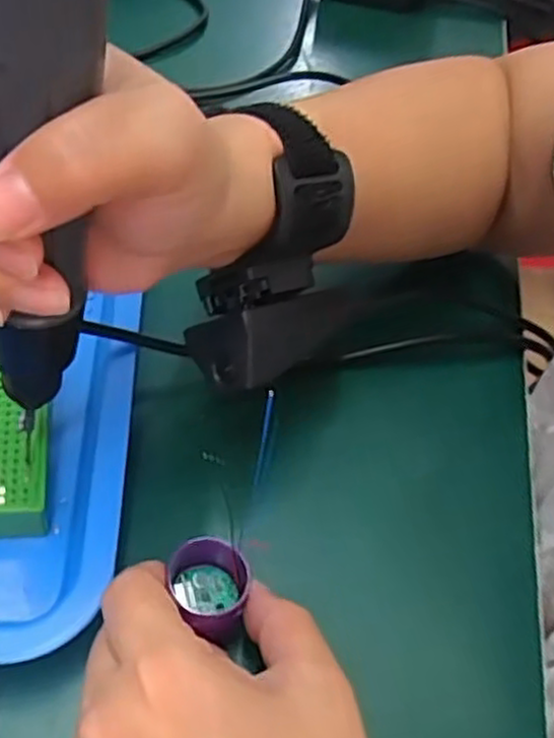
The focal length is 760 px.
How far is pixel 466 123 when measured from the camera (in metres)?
0.33

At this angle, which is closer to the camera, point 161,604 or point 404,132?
point 161,604

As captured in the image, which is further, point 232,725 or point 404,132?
point 404,132

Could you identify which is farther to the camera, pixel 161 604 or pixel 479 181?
pixel 479 181

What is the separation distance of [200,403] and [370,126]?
14.1 cm

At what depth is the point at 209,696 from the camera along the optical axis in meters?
0.20

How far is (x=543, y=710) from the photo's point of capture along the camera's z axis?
0.967 ft

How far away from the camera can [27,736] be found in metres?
0.25

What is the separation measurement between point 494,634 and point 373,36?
0.45 m

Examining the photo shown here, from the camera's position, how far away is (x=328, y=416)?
34.2 centimetres

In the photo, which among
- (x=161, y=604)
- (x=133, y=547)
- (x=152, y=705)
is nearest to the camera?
(x=152, y=705)

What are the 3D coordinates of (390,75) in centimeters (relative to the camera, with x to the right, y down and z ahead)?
(4.7, -12.6, 33.6)

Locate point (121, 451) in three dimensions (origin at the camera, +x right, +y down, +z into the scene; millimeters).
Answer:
(-64, 33, 304)

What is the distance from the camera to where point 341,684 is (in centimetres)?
23.2

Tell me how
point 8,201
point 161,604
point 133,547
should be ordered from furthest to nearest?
1. point 133,547
2. point 161,604
3. point 8,201

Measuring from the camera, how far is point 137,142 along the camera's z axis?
171mm

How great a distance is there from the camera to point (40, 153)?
0.535ft

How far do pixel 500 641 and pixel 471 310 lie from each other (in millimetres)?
152

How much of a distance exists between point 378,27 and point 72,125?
19.35 inches

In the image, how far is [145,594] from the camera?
0.739ft

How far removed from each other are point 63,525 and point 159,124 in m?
0.18

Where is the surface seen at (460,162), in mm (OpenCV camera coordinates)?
(74, -86, 329)
